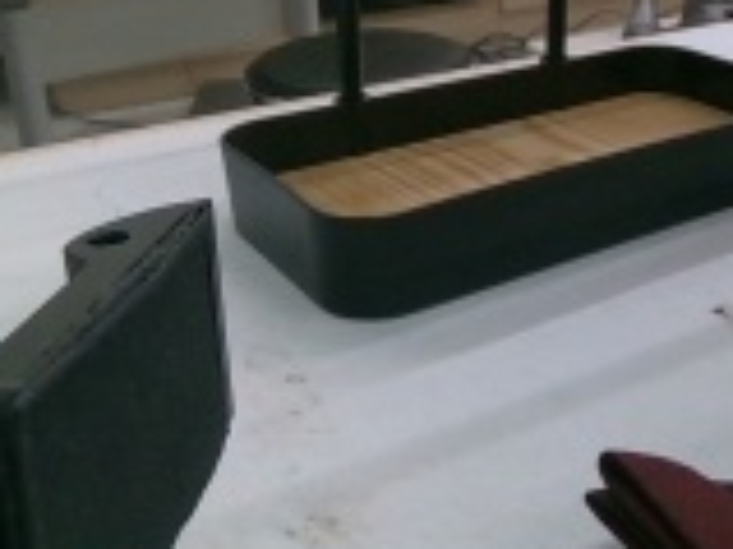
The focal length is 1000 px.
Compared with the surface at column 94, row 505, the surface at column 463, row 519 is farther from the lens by 5.0 in.
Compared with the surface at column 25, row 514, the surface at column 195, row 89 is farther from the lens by 86.0 in.
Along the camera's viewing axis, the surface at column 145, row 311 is 3.1 in out.
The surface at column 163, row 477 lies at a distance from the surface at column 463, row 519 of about 5.0 in.
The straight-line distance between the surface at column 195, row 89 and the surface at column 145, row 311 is 88.1 in.
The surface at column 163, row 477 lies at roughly 3.3 in from the camera.
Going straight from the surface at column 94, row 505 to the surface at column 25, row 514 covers 0.3 in.
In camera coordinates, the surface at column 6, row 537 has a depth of 2.6 in.
